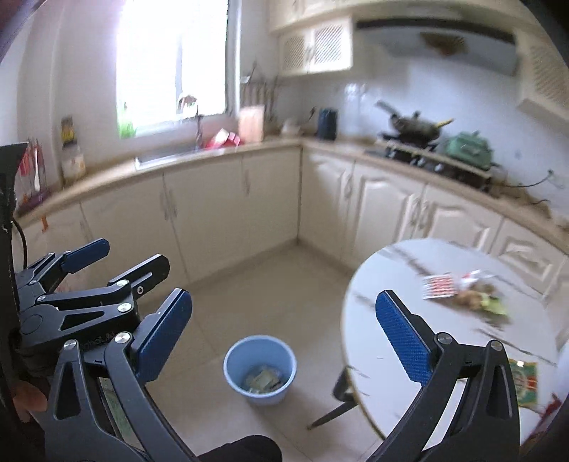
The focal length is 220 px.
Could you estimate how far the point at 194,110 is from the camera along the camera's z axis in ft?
3.610

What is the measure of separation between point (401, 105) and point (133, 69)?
182.7 cm

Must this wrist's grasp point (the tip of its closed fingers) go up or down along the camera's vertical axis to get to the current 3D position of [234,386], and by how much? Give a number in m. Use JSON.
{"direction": "down", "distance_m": 0.471}

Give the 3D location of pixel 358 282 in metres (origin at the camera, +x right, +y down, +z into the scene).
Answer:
(0.128, 0.096, 0.351)

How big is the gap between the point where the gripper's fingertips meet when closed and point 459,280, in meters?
0.420

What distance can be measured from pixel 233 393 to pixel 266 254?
93.3cm

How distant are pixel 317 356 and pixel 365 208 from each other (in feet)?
2.564

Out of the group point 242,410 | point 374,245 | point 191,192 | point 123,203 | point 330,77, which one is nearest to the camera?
point 242,410

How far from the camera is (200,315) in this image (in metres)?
1.017

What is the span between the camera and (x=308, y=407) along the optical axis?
0.621 meters

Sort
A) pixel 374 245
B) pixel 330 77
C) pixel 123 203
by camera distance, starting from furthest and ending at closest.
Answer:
1. pixel 330 77
2. pixel 374 245
3. pixel 123 203

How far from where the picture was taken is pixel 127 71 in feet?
2.870

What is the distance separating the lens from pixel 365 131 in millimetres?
1478

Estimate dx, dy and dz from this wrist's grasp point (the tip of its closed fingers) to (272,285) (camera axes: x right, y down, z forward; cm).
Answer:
(-6.0, 31.0, 112.2)

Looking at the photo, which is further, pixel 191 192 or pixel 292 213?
pixel 292 213

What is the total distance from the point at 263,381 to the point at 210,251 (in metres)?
0.739

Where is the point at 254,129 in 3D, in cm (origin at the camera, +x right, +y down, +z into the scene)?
(-17.4, -59.3, 123.6)

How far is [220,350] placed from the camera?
0.848 metres

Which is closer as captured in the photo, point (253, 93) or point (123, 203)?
point (123, 203)

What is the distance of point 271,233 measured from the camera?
1428mm

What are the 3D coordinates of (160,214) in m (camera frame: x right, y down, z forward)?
(-0.556, -0.057, 0.885)

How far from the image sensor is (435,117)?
1035 mm

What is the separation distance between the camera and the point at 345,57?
105.7cm

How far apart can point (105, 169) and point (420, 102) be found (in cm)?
202.4

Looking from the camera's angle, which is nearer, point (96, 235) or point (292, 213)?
point (96, 235)

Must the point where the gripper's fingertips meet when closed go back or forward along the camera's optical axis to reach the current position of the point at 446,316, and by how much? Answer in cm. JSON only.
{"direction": "forward", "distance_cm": 13.6}

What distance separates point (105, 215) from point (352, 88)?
180.2cm
